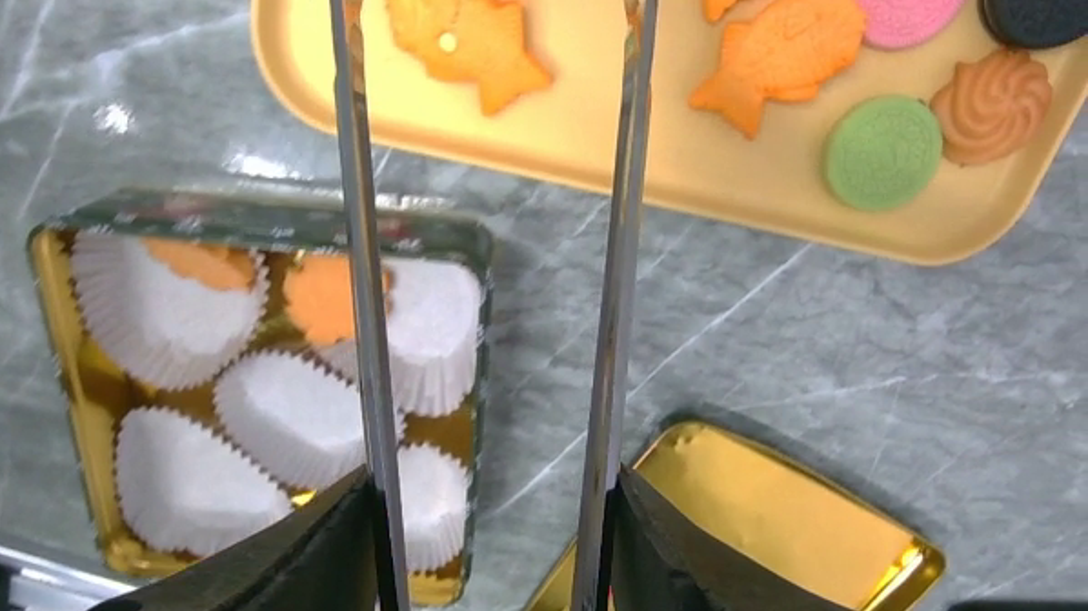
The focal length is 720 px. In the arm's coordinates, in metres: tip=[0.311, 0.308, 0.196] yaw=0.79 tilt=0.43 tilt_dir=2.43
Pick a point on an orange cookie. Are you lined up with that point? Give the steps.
Orange cookie: at (452, 22)
Where the gripper would land: (526, 255)
Offset right in the picture ≈ -0.025 m
Offset up in the picture ≈ 0.091 m
Picture right, in the arm's axes = (cos(yaw), sin(yaw)) = (cos(0.79), sin(0.79)) = (0.704, 0.710)
Picture up, in the arm's axes = (-sin(yaw), cos(yaw)) = (-0.710, 0.704)
Move = offset right × picture right + offset up × picture up = -0.025 × (0.704, 0.710) + 0.091 × (-0.710, 0.704) = (-0.082, 0.046) m
Goal = tip + move = (0.311, 0.308) + (-0.082, 0.046) = (0.229, 0.354) m
Distance to move = √((-0.082)² + 0.046²) = 0.094 m
Lined up (within 0.02 m)? 0.094 ≥ 0.02, so no
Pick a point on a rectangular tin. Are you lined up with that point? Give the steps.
Rectangular tin: at (281, 219)
Where the gripper would land: (526, 255)
Offset right in the picture ≈ -0.095 m
Offset up in the picture ≈ 0.022 m
Picture right, in the arm's axes = (cos(yaw), sin(yaw)) = (cos(0.79), sin(0.79)) = (0.704, 0.710)
Picture up, in the arm's axes = (-sin(yaw), cos(yaw)) = (-0.710, 0.704)
Move = offset right × picture right + offset up × picture up = -0.095 × (0.704, 0.710) + 0.022 × (-0.710, 0.704) = (-0.082, -0.052) m
Goal = tip + move = (0.311, 0.308) + (-0.082, -0.052) = (0.229, 0.256) m
Distance to move = √((-0.082)² + (-0.052)²) = 0.097 m
Lined up (within 0.02 m)? 0.097 ≥ 0.02, so no
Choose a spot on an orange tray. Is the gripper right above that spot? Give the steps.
Orange tray: at (555, 133)
Where the gripper would land: (526, 255)
Offset right in the picture ≈ 0.012 m
Offset up in the picture ≈ 0.052 m
Picture right, in the arm's axes = (cos(yaw), sin(yaw)) = (cos(0.79), sin(0.79)) = (0.704, 0.710)
Picture up, in the arm's axes = (-sin(yaw), cos(yaw)) = (-0.710, 0.704)
Move = offset right × picture right + offset up × picture up = 0.012 × (0.704, 0.710) + 0.052 × (-0.710, 0.704) = (-0.028, 0.045) m
Goal = tip + move = (0.311, 0.308) + (-0.028, 0.045) = (0.283, 0.353) m
Distance to move = √((-0.028)² + 0.045²) = 0.053 m
Lined up (within 0.02 m)? 0.053 ≥ 0.02, so no
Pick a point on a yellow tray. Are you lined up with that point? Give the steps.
Yellow tray: at (763, 504)
Where the gripper would land: (526, 255)
Offset right in the picture ≈ 0.122 m
Offset up in the picture ≈ -0.131 m
Picture right, in the arm's axes = (cos(yaw), sin(yaw)) = (cos(0.79), sin(0.79)) = (0.704, 0.710)
Picture up, in the arm's axes = (-sin(yaw), cos(yaw)) = (-0.710, 0.704)
Move = offset right × picture right + offset up × picture up = 0.122 × (0.704, 0.710) + (-0.131) × (-0.710, 0.704) = (0.179, -0.006) m
Goal = tip + move = (0.311, 0.308) + (0.179, -0.006) = (0.490, 0.302) m
Distance to move = √(0.179² + (-0.006)²) = 0.179 m
Lined up (within 0.02 m)? 0.179 ≥ 0.02, so no
